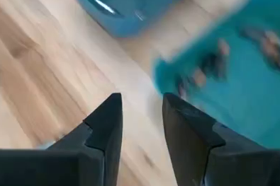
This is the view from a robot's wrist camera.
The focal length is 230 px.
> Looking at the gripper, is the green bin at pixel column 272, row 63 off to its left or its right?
Right.
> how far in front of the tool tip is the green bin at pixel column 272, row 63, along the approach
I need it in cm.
About 18cm.
